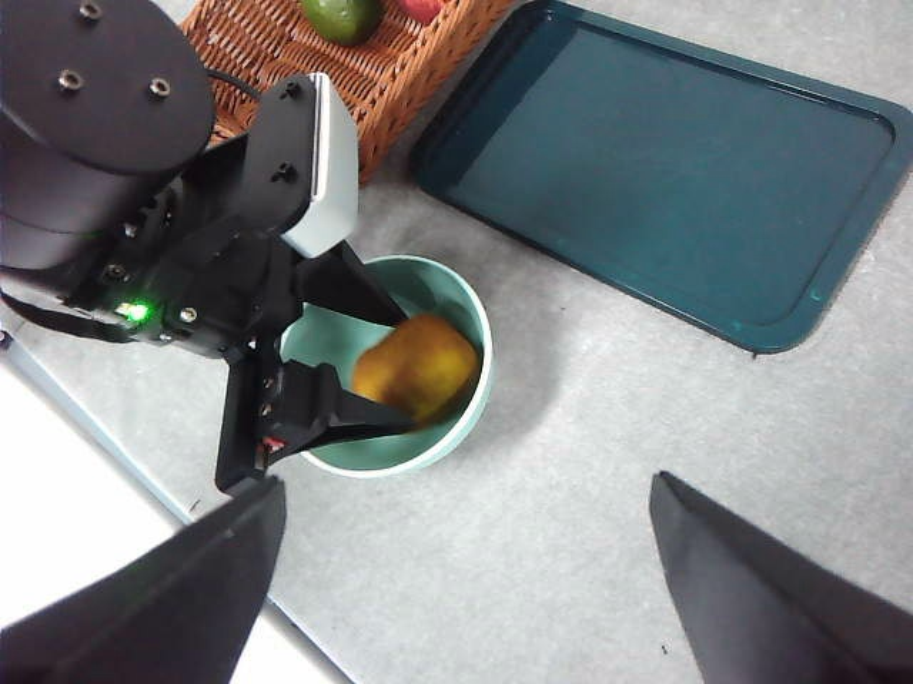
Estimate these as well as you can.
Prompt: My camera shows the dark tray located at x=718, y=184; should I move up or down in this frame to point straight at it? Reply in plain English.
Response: To line up on the dark tray, the camera view shows the gripper should go up.

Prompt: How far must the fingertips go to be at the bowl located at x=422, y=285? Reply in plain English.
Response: The Euclidean distance from the gripper fingertips to the bowl is 0.246 m.

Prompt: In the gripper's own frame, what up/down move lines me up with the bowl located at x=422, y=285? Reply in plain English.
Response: The TCP, moving up or down in the gripper's own frame to center on the bowl located at x=422, y=285, needs to go 0.030 m down.

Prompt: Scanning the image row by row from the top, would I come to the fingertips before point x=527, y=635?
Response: Yes.

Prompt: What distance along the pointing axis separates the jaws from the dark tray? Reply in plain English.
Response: Measured along the approach axis, the fingertips are short of the dark tray by 0.273 m.

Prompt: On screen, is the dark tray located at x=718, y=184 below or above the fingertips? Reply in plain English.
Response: In the picture, the dark tray located at x=718, y=184 is above the fingertips.

